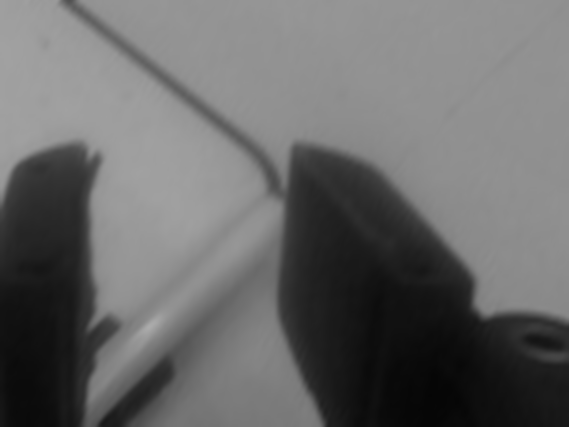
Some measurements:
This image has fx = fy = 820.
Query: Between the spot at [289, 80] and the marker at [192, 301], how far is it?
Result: Straight line: 0.087 meters.
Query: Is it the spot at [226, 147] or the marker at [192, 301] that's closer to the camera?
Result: The nearer one is the marker at [192, 301].
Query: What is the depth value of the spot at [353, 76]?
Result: Estimated at 0.253 meters.
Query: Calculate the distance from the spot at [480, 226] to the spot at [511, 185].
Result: About 0.021 meters apart.
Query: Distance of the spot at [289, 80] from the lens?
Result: 0.243 meters.
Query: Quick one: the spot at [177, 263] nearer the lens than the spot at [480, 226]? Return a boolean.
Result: true
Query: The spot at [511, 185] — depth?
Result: 0.244 meters or so.
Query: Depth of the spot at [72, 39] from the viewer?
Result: Looks like 0.220 meters.
